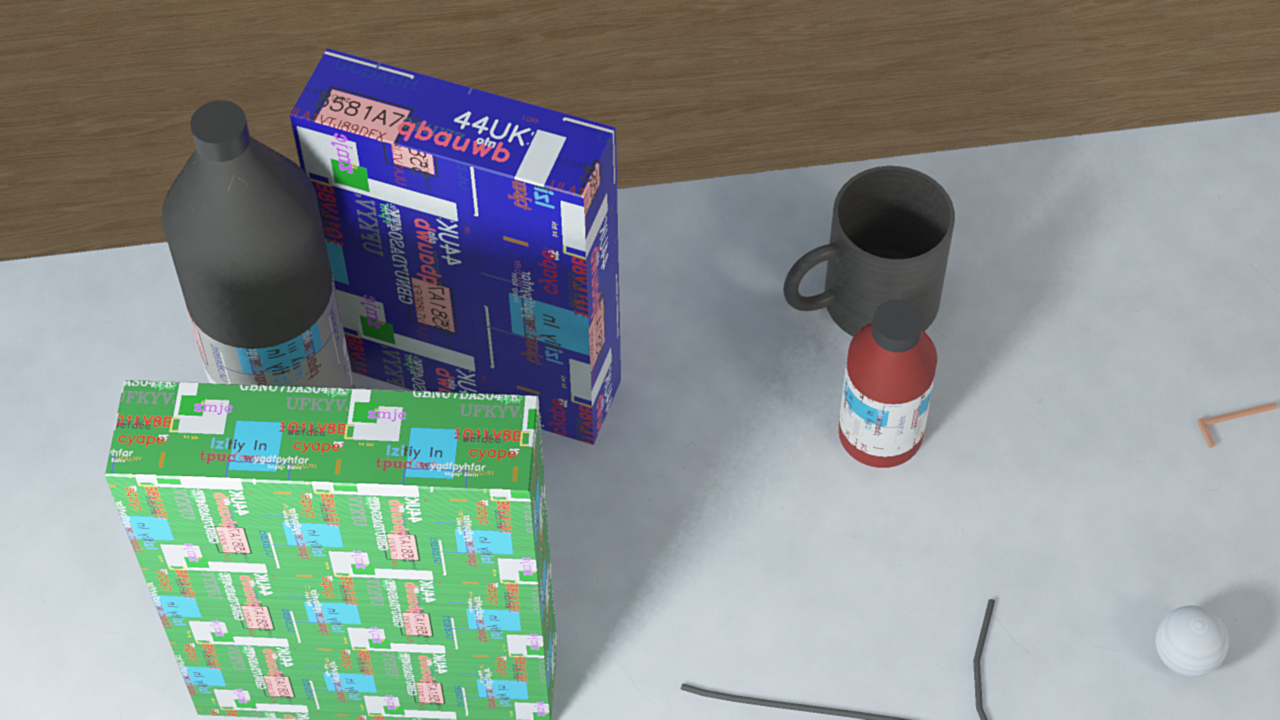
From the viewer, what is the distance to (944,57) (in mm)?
2763

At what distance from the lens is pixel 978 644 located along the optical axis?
1.427m

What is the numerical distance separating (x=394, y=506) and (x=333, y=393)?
0.067 meters

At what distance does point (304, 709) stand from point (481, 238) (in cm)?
30.1

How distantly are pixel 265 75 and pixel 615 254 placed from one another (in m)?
1.436

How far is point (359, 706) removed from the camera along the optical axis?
138.5 cm

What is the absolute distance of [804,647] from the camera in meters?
1.430

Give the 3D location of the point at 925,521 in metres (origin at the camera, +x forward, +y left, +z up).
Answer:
(1.478, -0.181, -0.102)

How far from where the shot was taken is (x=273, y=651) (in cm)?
132.7

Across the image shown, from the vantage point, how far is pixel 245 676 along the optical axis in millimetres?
1357

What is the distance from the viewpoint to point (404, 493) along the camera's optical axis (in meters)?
1.167

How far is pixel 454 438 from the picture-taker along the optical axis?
1.178 metres

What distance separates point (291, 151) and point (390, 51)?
18.3 centimetres

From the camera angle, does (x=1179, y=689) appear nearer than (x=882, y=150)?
Yes

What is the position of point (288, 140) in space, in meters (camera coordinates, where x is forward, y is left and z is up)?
(2.699, 0.406, 0.254)

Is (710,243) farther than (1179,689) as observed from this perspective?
Yes

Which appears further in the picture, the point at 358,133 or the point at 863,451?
the point at 863,451
